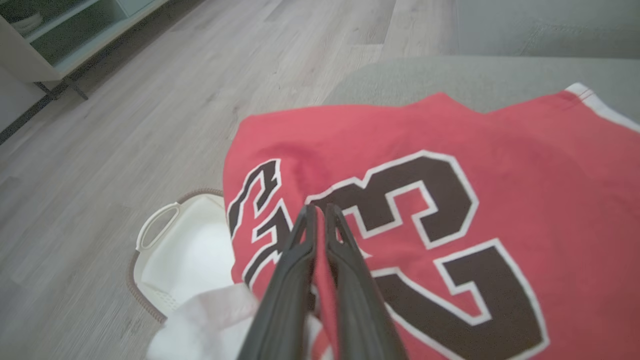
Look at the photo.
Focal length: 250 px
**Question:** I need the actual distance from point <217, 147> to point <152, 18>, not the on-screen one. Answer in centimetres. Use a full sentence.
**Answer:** The estimated distance from point <152, 18> to point <217, 147> is 176.2 centimetres.

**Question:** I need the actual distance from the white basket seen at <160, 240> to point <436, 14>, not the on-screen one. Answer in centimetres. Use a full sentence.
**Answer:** The estimated distance from point <436, 14> to the white basket seen at <160, 240> is 138.0 centimetres.

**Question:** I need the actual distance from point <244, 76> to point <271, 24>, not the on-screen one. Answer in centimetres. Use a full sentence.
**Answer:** The estimated distance from point <271, 24> to point <244, 76> is 49.8 centimetres.

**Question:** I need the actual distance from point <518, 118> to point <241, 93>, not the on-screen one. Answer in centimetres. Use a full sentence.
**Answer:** The estimated distance from point <241, 93> to point <518, 118> is 99.4 centimetres.

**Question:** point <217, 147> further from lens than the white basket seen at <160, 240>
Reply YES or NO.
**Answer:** YES

